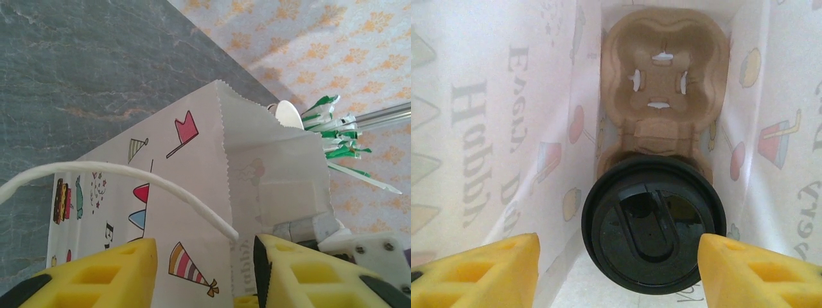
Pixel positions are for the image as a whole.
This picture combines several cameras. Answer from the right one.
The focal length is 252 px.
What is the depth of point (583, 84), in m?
0.178
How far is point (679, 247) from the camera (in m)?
0.138
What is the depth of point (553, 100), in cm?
13.8
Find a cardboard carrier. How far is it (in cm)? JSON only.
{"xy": [668, 71], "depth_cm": 24.9}
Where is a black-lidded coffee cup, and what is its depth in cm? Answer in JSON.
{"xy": [654, 224], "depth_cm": 13.8}
